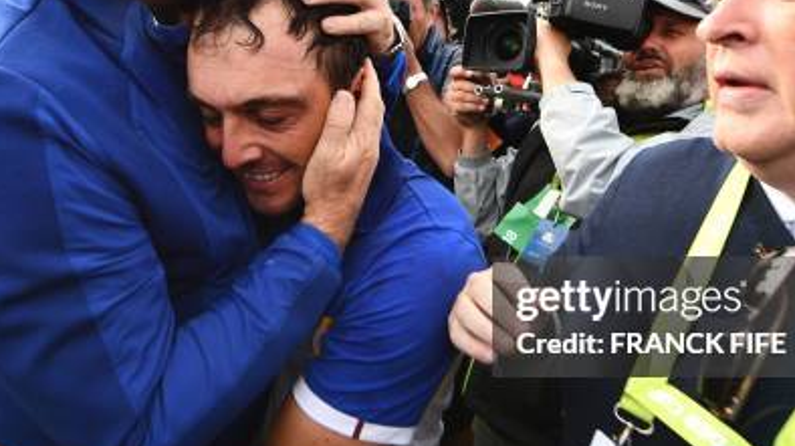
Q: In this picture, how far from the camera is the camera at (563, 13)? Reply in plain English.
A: The range from the camera to the camera at (563, 13) is 110.7 centimeters.
